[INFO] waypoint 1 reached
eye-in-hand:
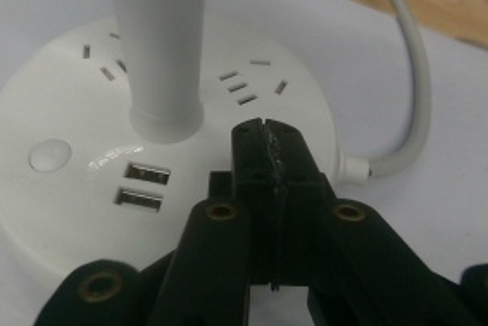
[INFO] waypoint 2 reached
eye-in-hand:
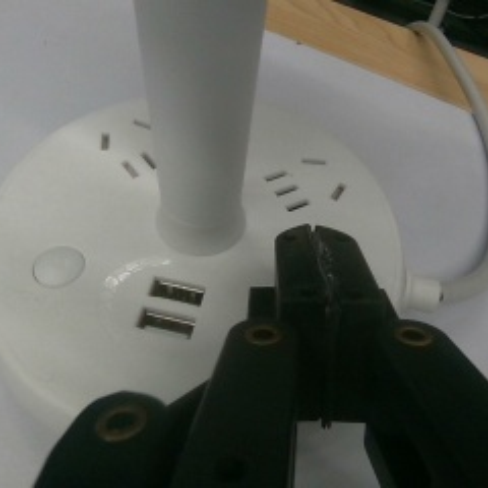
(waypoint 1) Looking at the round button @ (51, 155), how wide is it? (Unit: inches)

0.5 inches.

